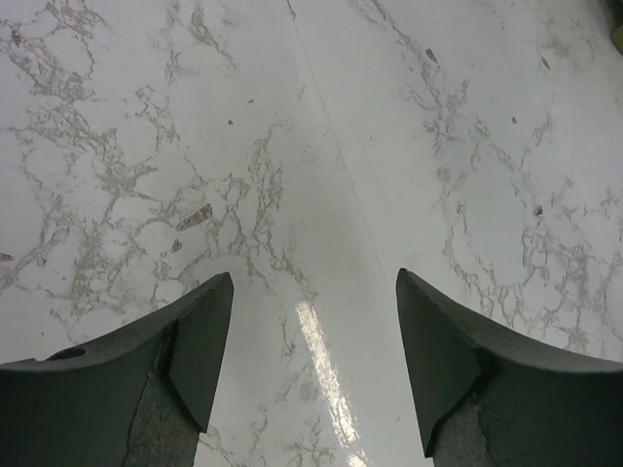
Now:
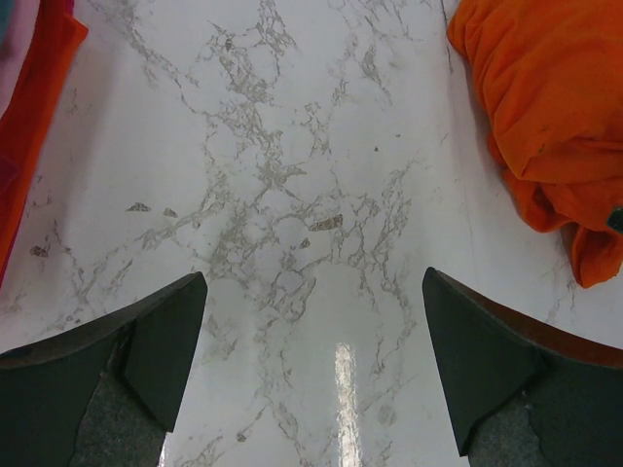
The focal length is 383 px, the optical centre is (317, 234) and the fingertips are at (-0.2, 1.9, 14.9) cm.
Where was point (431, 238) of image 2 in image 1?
[312, 201]
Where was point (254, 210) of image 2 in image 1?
[107, 226]
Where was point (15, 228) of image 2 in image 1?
out of view
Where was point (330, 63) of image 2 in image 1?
[153, 35]
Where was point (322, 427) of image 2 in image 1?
[245, 426]
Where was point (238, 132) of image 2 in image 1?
[61, 142]
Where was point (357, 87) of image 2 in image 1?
[192, 56]
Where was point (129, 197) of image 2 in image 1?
out of view
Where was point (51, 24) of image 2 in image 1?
out of view
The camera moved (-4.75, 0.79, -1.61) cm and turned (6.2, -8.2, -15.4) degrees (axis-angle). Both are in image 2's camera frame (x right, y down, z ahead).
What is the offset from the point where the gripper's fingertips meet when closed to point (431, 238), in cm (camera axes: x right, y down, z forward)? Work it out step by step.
Same point in image 1: (312, 201)
Lens distortion: small
With the camera's turn undone = (312, 201) rotated by (-6.2, 8.2, 15.4) degrees = (370, 249)
Disparity in x = 370 − 431 = -61 px
Pixels from centre = 370 − 317 = 53 px
Depth = (focal length × move right − pixels from centre × move ahead) / disparity = (383 × (-4.75) − 53 × (-1.61)) / (-61) = (-1819.25 − (-85.33)) / (-61) = -1733.92 / (-61) = 28.4 cm
Right of the camera = (x − centre x) × depth / focal length = (431 − 317) × 28.4 / 383 = 8.5 cm
Down from the camera = (y − centre y) × depth / focal length = (238 − 234) × 28.4 / 383 = 0.3 cm
Offset = (right, down, depth) − fingertips = (8.5, 0.3, 28.4) − (-0.2, 1.9, 14.9) = (8.7, -1.6, 13.5) cm
Between the fingers? no
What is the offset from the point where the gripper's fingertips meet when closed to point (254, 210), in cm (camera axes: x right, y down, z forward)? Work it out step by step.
Same point in image 1: (107, 226)
Lens distortion: small
With the camera's turn undone = (107, 226) rotated by (-6.2, 8.2, 15.4) degrees = (177, 221)
Disparity in x = 177 − 254 = -77 px
Pixels from centre = 177 − 317 = -140 px
Depth = (focal length × move right − pixels from centre × move ahead) / disparity = (383 × (-4.75) − (-140) × (-1.61)) / (-77) = (-1819.25 − 225.4) / (-77) = -2044.65 / (-77) = 26.6 cm
Right of the camera = (x − centre x) × depth / focal length = (254 − 317) × 26.6 / 383 = -4.4 cm
Down from the camera = (y − centre y) × depth / focal length = (210 − 234) × 26.6 / 383 = -1.7 cm
Offset = (right, down, depth) − fingertips = (-4.4, -1.7, 26.6) − (-0.2, 1.9, 14.9) = (-4.2, -3.6, 11.7) cm
Between the fingers? no
